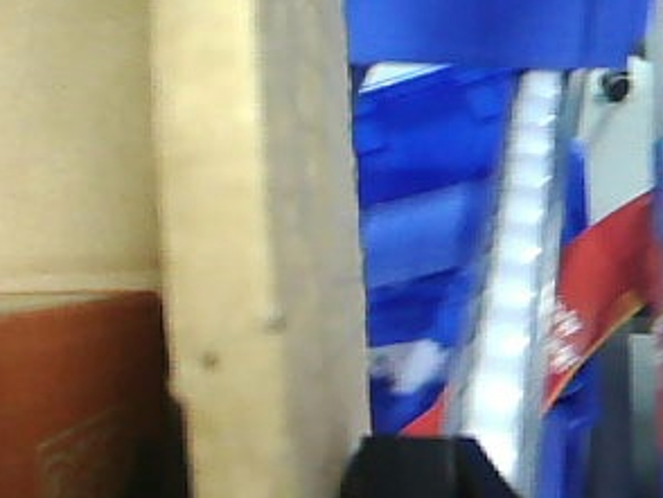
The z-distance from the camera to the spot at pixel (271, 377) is 7.7 cm.
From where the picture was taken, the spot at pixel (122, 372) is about 16.0 cm away.
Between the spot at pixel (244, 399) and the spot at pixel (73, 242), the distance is 20.0 cm.
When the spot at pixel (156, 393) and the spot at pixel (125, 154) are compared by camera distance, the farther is the spot at pixel (125, 154).
